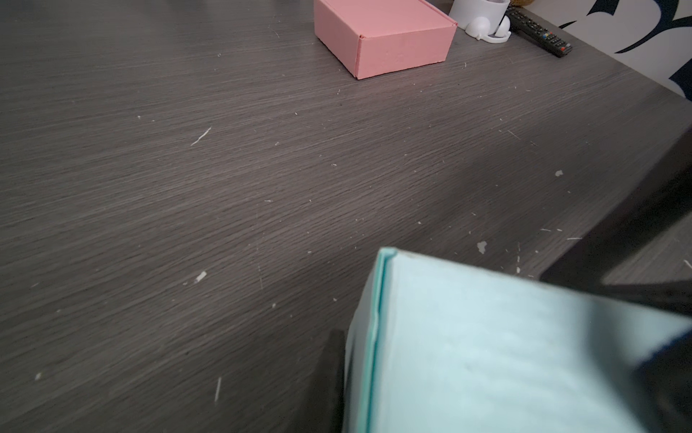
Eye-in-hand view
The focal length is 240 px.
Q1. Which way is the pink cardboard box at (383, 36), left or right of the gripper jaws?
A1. right

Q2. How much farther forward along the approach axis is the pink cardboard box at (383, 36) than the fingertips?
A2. 24.8 centimeters

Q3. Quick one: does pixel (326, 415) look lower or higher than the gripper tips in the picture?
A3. lower

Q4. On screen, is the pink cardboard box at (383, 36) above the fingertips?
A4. yes

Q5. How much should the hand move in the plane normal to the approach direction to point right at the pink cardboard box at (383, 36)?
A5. right 3.3 centimeters, up 12.4 centimeters

